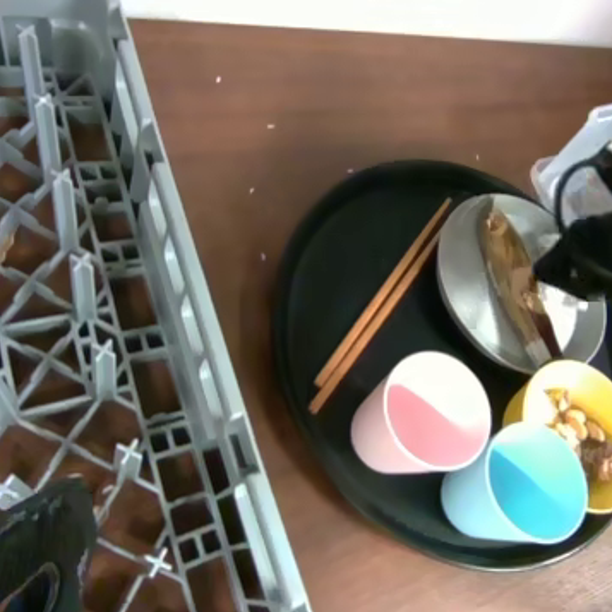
Robot, is the yellow bowl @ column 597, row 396 under 20cm from your finger tips? Reply YES or NO. NO
What's the horizontal offset of the round black tray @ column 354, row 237 from the tool tip in this view in cm? Just the number. Positive means left. 1.3
In the direction the gripper is pointing, how far off is the round black tray in cm? Just the number. 39.7
